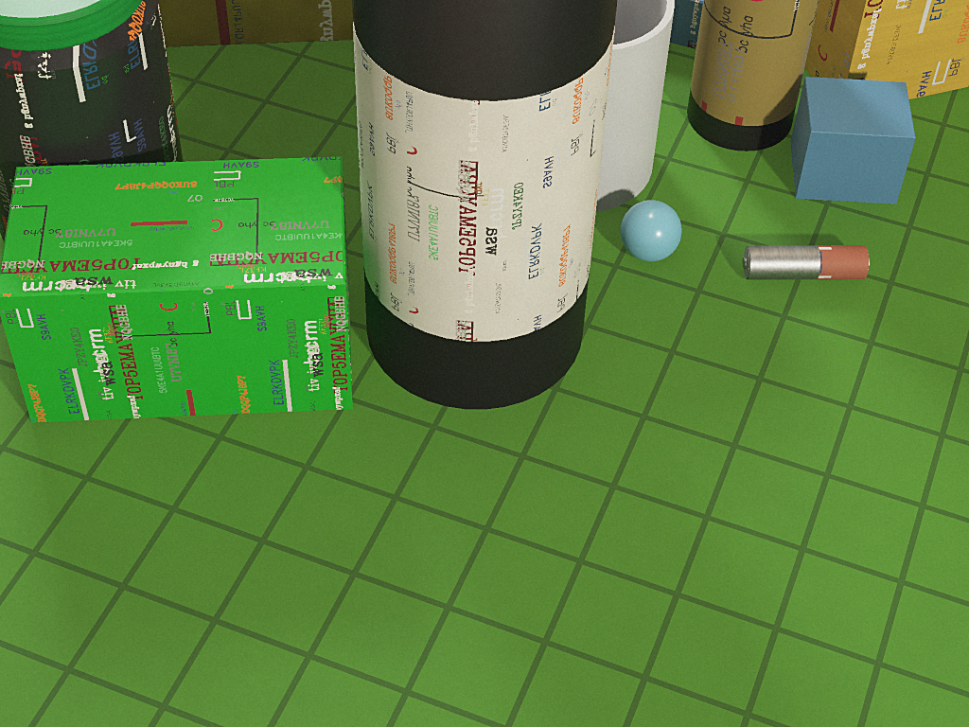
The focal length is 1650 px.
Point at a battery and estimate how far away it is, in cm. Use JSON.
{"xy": [805, 262], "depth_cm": 68.3}
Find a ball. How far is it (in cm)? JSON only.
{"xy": [651, 230], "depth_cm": 67.9}
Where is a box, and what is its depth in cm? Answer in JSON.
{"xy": [178, 289], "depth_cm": 58.4}
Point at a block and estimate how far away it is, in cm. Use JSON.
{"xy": [852, 140], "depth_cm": 69.9}
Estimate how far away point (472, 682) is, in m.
0.564
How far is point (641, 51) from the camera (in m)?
0.658
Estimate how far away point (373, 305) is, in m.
0.634
